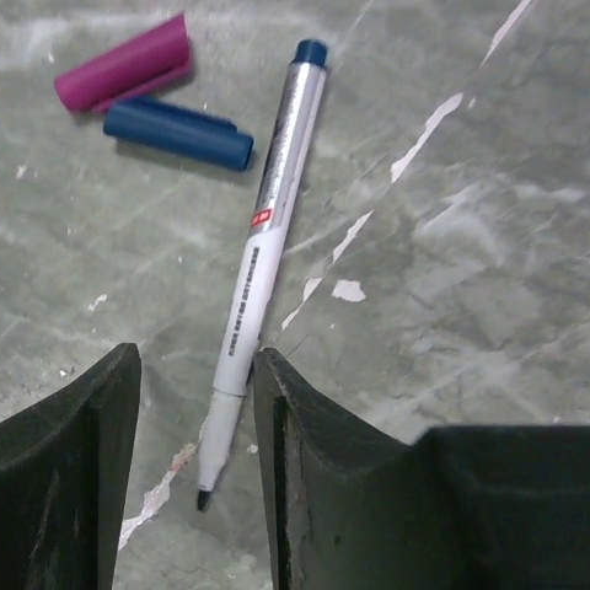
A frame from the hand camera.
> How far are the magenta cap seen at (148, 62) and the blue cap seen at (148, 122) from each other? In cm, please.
About 1.8 cm, straight-line.
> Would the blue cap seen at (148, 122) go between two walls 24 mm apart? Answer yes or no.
yes
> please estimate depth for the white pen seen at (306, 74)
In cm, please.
14.6 cm or so.
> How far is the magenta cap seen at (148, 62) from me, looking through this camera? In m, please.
It's about 0.152 m away.
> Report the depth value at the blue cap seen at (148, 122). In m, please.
Roughly 0.150 m from the viewpoint.
